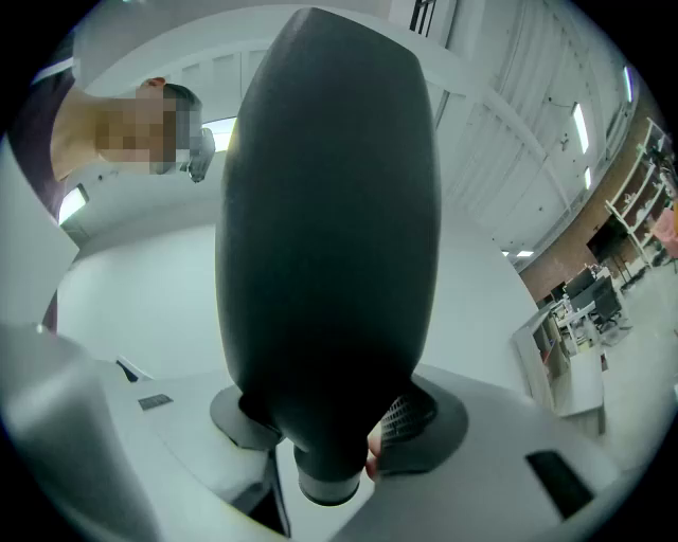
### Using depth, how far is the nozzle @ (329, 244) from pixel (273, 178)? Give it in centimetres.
3.3 cm.

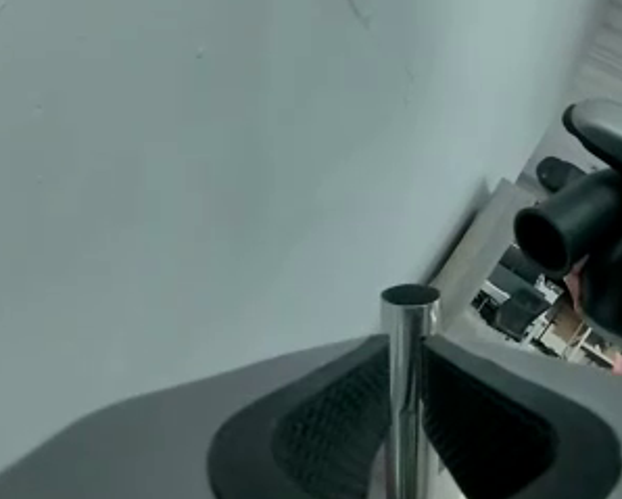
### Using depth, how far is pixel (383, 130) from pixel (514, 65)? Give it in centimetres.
43.0 cm.

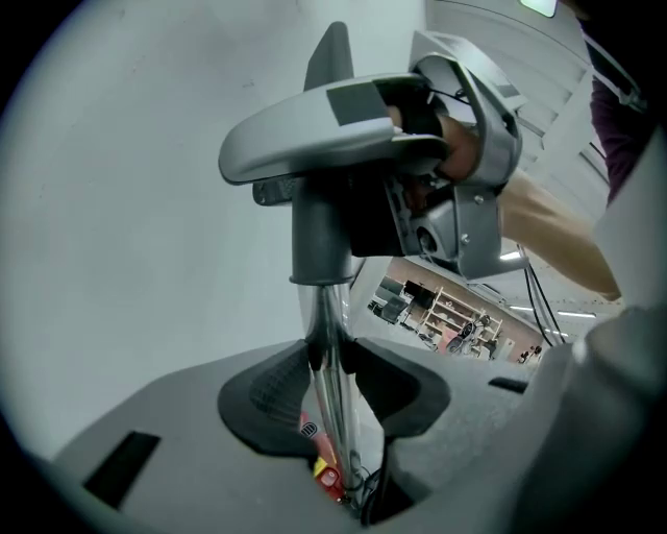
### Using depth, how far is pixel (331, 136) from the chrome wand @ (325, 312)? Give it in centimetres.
9.2 cm.

